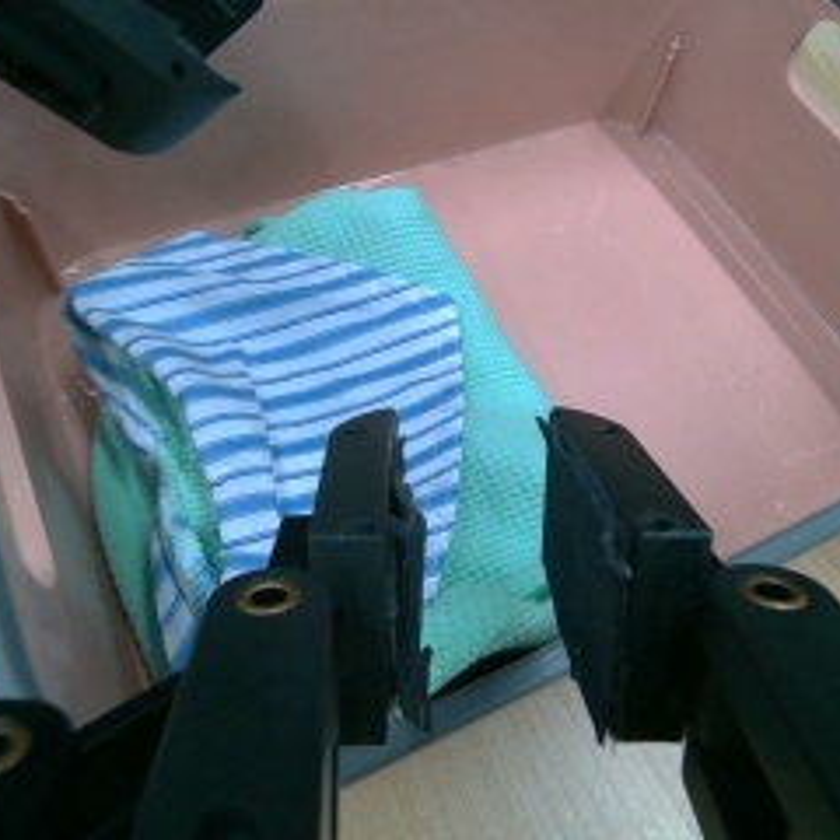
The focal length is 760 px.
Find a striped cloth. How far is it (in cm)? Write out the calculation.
Position in the image: (246, 341)
Endpoints: (146, 461), (459, 373)
Span in the image = sqrt((459 - 146)^2 + (461 - 373)^2) = 325 px
Actual span ≈ 8.6 cm
Distance from the camera = focal length * actual span / span in the image = 760 * 8.6 / 325 = 20.1 cm
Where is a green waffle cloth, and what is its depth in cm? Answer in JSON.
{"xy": [362, 225], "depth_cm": 23.5}
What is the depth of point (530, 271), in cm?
26.7
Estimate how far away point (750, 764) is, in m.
0.07
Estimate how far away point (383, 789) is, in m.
0.19
